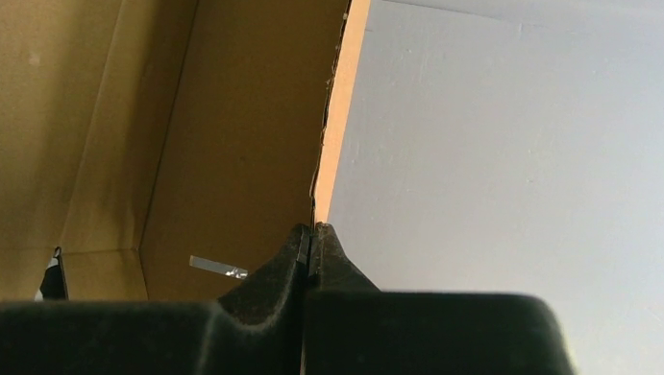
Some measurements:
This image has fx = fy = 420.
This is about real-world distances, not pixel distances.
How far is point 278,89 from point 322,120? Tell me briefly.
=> 2.6 cm or so.
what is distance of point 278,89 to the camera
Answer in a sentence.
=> Point 278,89 sits about 18.7 cm away.
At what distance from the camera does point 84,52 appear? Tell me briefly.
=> Depth: 15.2 cm.
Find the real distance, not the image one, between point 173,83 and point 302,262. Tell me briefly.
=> Close to 14.4 cm.
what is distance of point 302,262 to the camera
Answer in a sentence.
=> Point 302,262 sits about 10.2 cm away.
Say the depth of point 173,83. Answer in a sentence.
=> Point 173,83 sits about 20.6 cm away.
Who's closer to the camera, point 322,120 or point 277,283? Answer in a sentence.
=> Point 277,283 sits closer.
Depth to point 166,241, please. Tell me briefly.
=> Looks like 20.2 cm.
